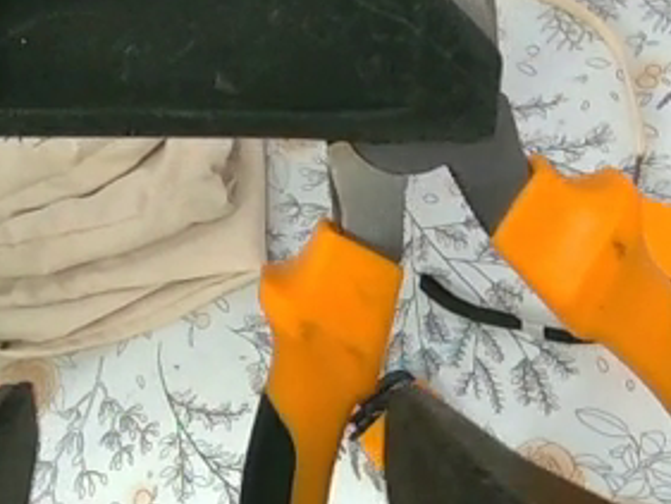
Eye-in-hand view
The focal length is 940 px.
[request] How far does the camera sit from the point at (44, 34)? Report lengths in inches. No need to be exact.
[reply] 5
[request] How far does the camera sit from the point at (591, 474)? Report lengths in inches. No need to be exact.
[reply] 14
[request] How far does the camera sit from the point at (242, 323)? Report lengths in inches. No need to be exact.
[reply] 17
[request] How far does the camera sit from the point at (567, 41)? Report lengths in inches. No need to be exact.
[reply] 18
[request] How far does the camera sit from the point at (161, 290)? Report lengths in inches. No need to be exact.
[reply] 18
